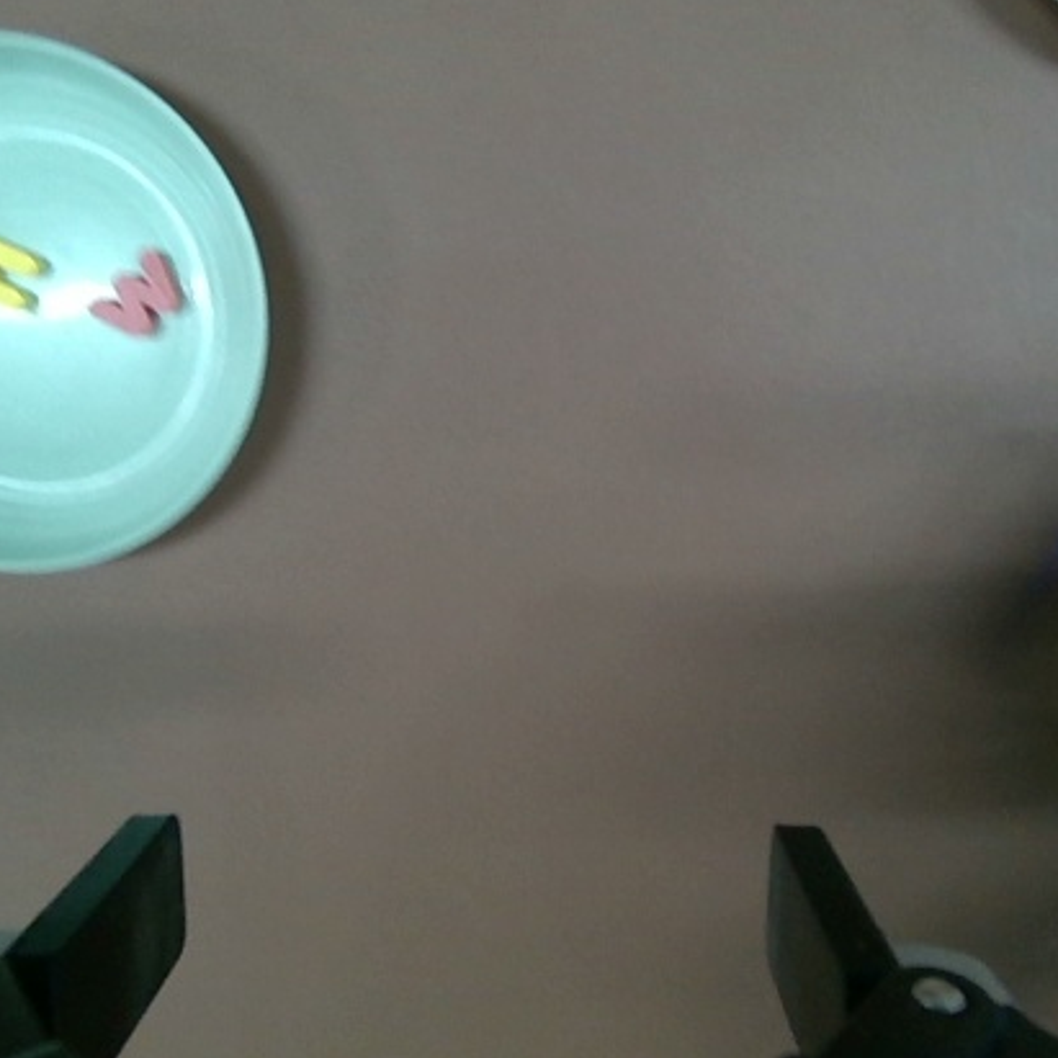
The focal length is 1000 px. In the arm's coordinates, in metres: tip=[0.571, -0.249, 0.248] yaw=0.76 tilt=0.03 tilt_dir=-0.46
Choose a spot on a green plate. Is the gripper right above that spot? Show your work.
Green plate: pixel (3, 438)
Going straight down, the gripper lands at: (509, 570)
Gap right in the image ≈ -0.203 m
Gap up in the image ≈ 0.059 m
Image right, in the arm's axes = (cos(yaw), sin(yaw)) = (cos(0.76), sin(0.76)) = (0.725, 0.689)
Image up, in the arm's axes = (-sin(yaw), cos(yaw)) = (-0.689, 0.725)
Move = gap right × image right + gap up × image up = -0.203 × (0.725, 0.689) + 0.059 × (-0.689, 0.725) = (-0.188, -0.097) m
Target = tip + move = (0.571, -0.249) + (-0.188, -0.097) = (0.383, -0.346) m
Length of the move = √((-0.188)² + (-0.097)²) = 0.212 m
Lined up (within 0.02 m)? 0.212 ≥ 0.02, so no
